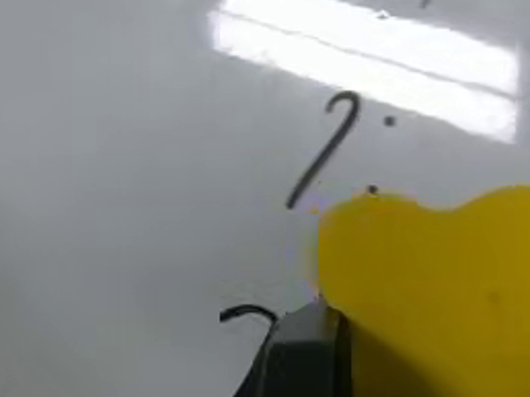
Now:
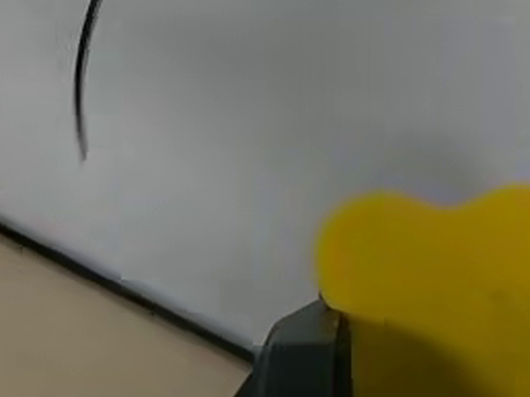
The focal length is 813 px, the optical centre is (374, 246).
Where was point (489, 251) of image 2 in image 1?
moved
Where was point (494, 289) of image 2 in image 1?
moved
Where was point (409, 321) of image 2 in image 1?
moved
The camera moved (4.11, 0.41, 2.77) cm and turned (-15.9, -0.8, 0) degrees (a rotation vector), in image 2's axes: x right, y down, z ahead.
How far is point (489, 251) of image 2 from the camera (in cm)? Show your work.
Match in image 1: it moved, so can't triangulate
Estimated depth ≈ 9.2 cm
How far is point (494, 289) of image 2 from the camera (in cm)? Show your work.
Match in image 1: it moved, so can't triangulate
Estimated depth ≈ 9.0 cm
